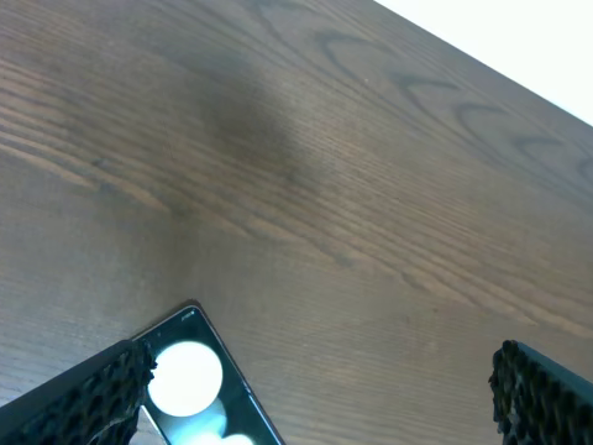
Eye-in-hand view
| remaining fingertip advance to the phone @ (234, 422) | 14.9 cm |
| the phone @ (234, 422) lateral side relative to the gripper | left |
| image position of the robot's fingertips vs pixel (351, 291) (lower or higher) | lower |
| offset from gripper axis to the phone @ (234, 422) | left: 7.2 cm, down: 21.6 cm |
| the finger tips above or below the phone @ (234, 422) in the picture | above |
